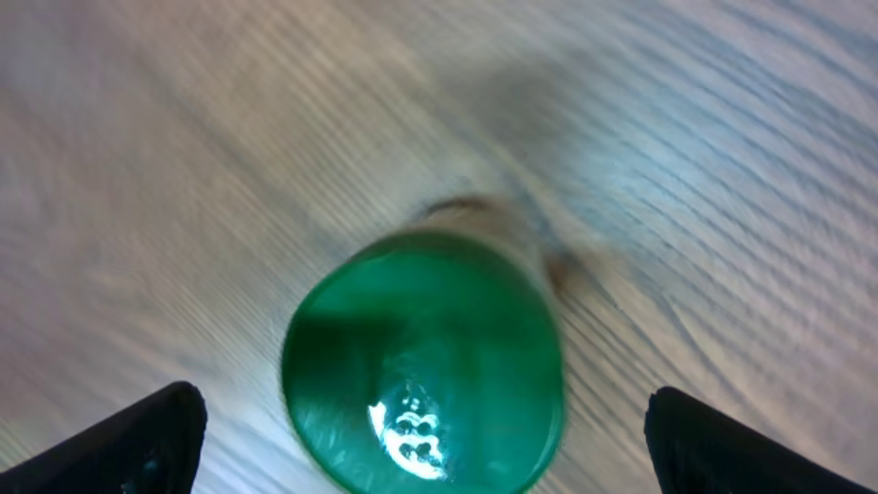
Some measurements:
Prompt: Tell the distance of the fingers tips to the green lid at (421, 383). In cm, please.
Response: 1.0 centimeters

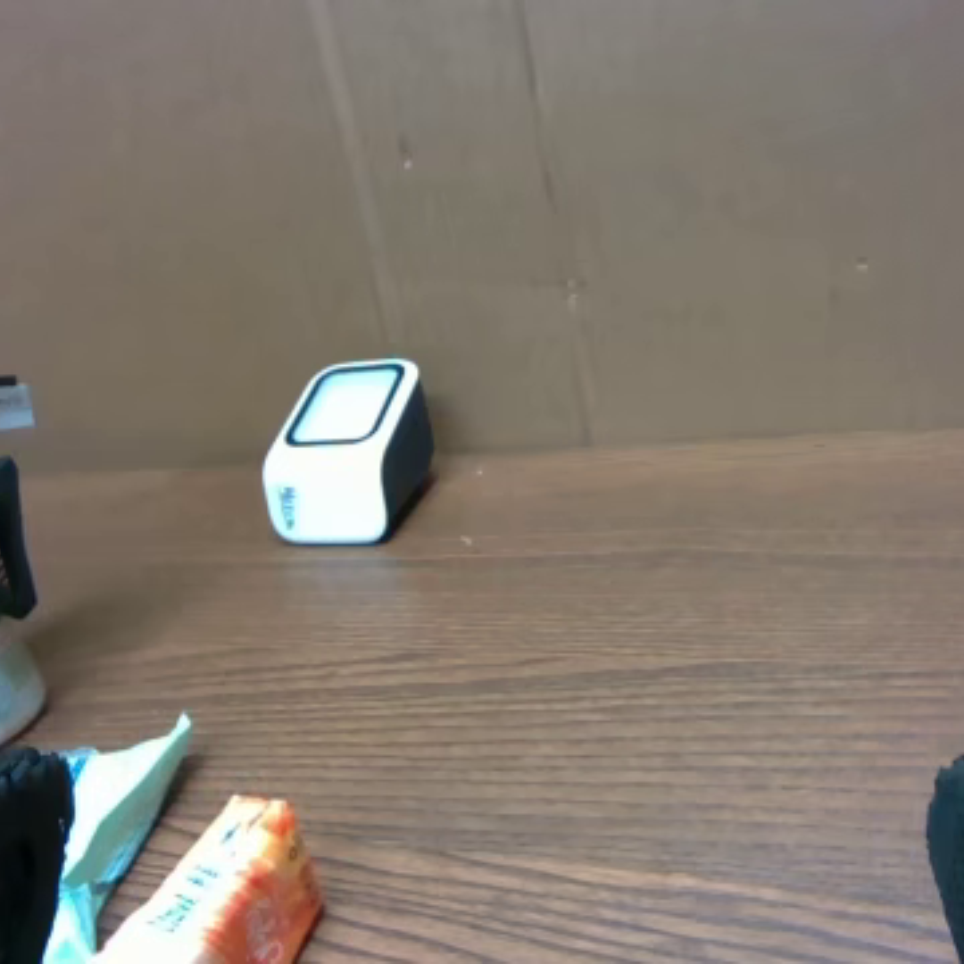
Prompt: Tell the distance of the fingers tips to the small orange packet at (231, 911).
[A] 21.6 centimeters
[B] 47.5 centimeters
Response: A

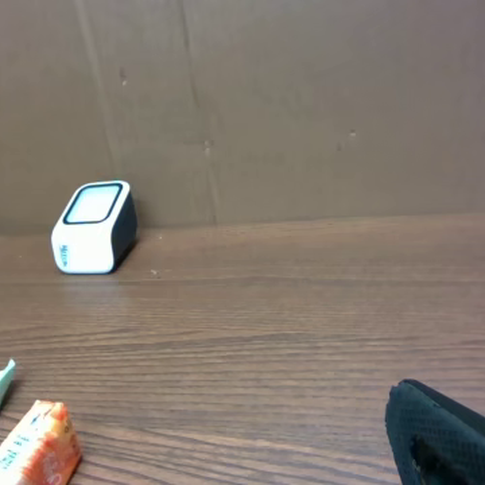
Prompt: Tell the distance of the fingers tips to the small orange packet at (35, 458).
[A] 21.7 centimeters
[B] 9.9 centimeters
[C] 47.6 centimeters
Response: A

